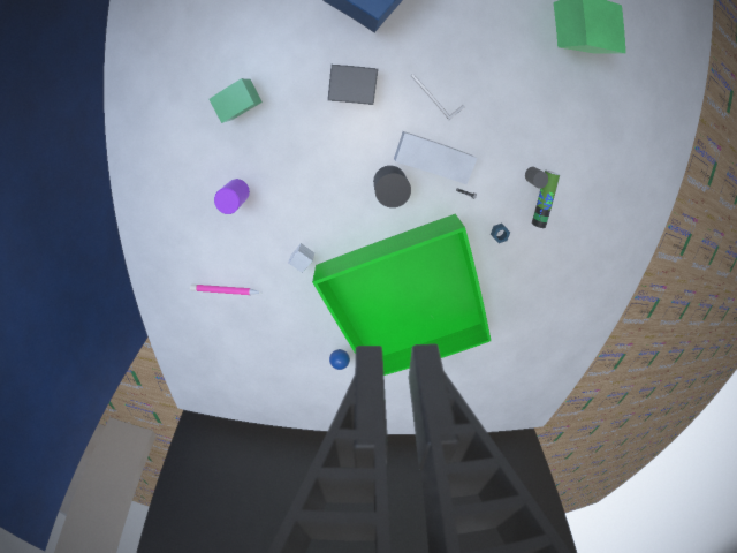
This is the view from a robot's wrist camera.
Quick one: depth of the block located at column 434, row 158?
1: 298 millimetres 2: 522 millimetres
=> 1: 298 millimetres
Quick one: depth of the cube located at column 301, row 258?
1: 191 millimetres 2: 637 millimetres 3: 348 millimetres 4: 104 millimetres
=> 3: 348 millimetres
Quick one: depth of the bolt located at column 466, row 192?
1: 72 millimetres 2: 154 millimetres 3: 33 millimetres 4: 329 millimetres
=> 4: 329 millimetres
Quick one: depth of the hex key located at column 435, row 101?
1: 164 millimetres 2: 280 millimetres
=> 2: 280 millimetres
Quick one: depth of the cylinder located at column 392, row 187?
1: 990 millimetres 2: 540 millimetres 3: 295 millimetres
=> 3: 295 millimetres
Quick one: depth of the tray located at column 408, row 293?
1: 397 millimetres 2: 952 millimetres 3: 615 millimetres 4: 1475 millimetres
=> 1: 397 millimetres
